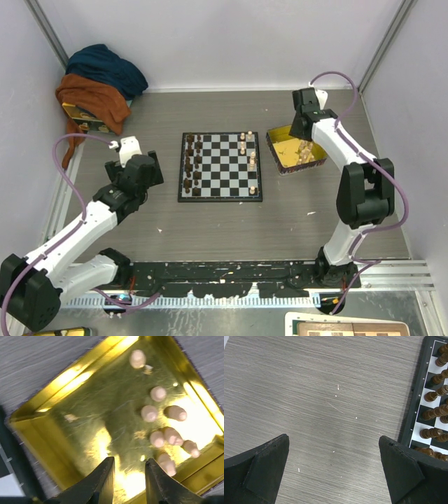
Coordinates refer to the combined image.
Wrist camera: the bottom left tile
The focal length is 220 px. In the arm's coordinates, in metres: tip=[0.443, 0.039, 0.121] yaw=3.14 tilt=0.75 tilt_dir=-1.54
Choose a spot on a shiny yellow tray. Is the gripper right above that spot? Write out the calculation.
Shiny yellow tray: pixel (88, 408)
Where the gripper would land: (132, 441)
Offset right in the image ≈ -0.049 m
Offset up in the image ≈ 0.038 m
Image right, in the arm's axes = (cos(yaw), sin(yaw)) = (cos(3.14), sin(3.14)) = (-1.000, 0.002)
Image up, in the arm's axes = (-sin(yaw), cos(yaw)) = (-0.002, -1.000)
Move = offset right · image right + offset up · image up = -0.049 · (-1.000, 0.002) + 0.038 · (-0.002, -1.000) = (0.049, -0.038) m
New position = tip + move = (0.443, 0.039) + (0.049, -0.038) = (0.492, 0.001) m
Distance to move = √(0.049² + (-0.038)²) = 0.062 m
Lined up (within 0.02 m)? 0.062 ≥ 0.02, so no
